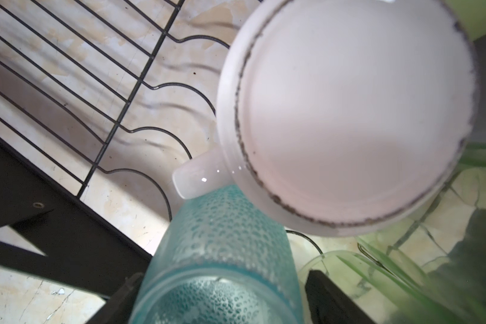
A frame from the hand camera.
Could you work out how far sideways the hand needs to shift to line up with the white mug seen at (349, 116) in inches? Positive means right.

+1.5

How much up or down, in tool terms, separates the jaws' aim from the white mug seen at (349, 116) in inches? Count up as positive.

+2.9

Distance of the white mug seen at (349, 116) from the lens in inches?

2.5

